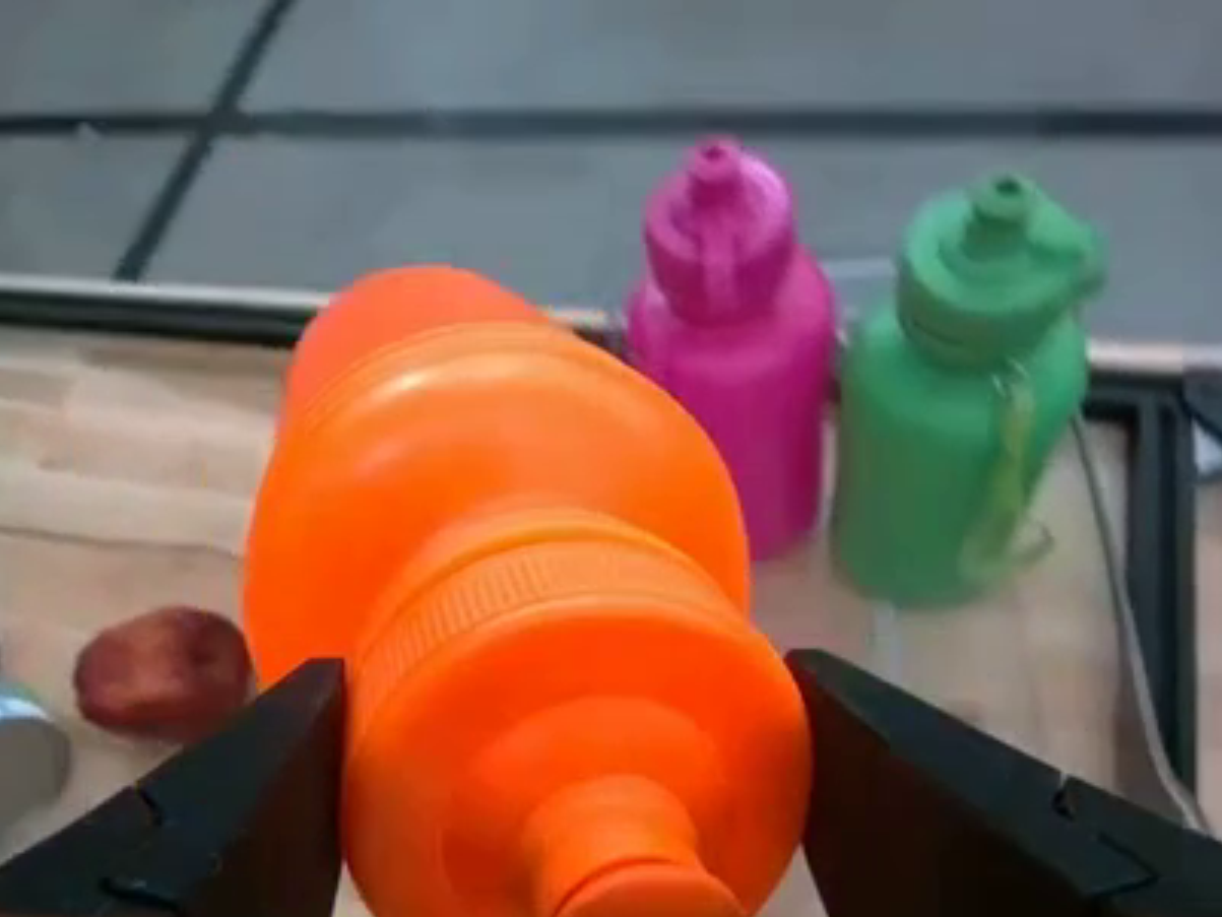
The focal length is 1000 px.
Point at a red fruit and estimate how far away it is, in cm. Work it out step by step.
Position in the image: (166, 665)
Opposite edges: (163, 610), (163, 738)
Size in pixels = 738 - 610 = 128 px
True size ≈ 5.8 cm
Depth = focal length * true size / size in pixels = 1000 * 5.8 / 128 = 45.3 cm
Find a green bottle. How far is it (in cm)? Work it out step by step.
Position in the image: (964, 376)
Opposite edges: (842, 359), (1066, 419)
Size in pixels = sqrt((1066 - 842)^2 + (419 - 359)^2) = 232 px
True size ≈ 6.9 cm
Depth = focal length * true size / size in pixels = 1000 * 6.9 / 232 = 29.7 cm
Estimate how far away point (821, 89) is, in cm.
174.0
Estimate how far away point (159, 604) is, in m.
0.516
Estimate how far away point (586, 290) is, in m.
1.655
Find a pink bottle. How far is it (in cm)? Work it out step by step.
Position in the image: (732, 315)
Opposite edges: (629, 350), (833, 350)
Size in pixels = 833 - 629 = 204 px
True size ≈ 6.9 cm
Depth = focal length * true size / size in pixels = 1000 * 6.9 / 204 = 33.8 cm
